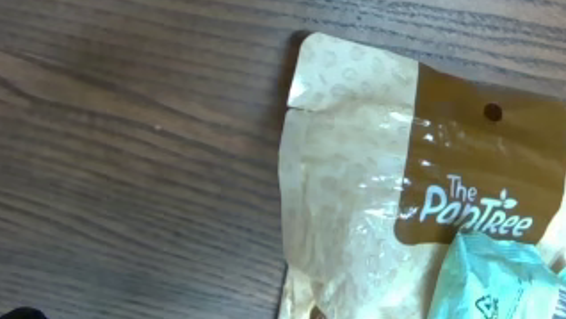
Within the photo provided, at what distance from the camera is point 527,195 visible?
0.208m

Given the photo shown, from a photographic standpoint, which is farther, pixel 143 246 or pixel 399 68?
pixel 143 246

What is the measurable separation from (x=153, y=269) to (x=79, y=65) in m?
0.084

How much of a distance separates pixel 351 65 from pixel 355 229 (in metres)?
0.056

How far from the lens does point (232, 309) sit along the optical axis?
24.3 cm

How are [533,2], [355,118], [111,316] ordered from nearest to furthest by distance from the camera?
[355,118]
[533,2]
[111,316]

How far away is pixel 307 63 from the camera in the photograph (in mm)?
197

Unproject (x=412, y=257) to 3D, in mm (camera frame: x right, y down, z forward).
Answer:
(45, 34, 198)

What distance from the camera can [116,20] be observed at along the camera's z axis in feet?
0.699

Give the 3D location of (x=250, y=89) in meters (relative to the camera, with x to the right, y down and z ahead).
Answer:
(-0.012, -0.026, 0.221)

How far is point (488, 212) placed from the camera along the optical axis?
0.672 ft

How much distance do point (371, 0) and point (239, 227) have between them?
0.102m

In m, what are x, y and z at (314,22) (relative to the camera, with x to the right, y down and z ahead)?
(0.012, -0.052, 0.216)

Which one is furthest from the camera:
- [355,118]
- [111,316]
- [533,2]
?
[111,316]

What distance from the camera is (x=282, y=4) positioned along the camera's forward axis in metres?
0.214

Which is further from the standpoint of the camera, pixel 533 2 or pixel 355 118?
pixel 533 2

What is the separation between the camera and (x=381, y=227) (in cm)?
19.5

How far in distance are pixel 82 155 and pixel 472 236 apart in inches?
5.80

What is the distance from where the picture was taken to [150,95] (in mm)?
220

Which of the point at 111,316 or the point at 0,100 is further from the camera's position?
the point at 111,316

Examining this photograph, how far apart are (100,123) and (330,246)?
97 mm

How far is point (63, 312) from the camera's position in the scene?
0.241m

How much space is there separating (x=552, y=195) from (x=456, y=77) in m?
0.058
